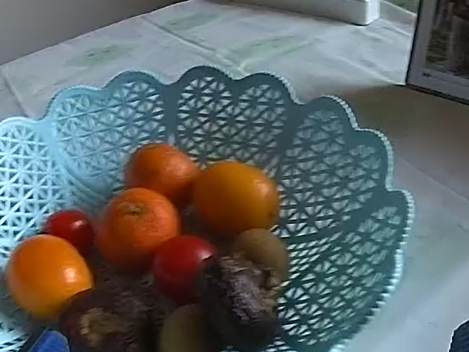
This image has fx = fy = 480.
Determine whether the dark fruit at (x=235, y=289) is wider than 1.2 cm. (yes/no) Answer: Yes.
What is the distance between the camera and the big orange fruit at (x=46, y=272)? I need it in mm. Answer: 182 mm, roughly.
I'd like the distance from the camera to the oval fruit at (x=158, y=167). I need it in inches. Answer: Maybe 9.1 in.
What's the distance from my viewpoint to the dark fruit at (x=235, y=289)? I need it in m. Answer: 0.164 m from the camera.
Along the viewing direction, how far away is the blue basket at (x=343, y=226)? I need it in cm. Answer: Its depth is about 20.9 cm.
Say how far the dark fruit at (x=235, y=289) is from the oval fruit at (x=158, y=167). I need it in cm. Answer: About 9.1 cm, straight-line.
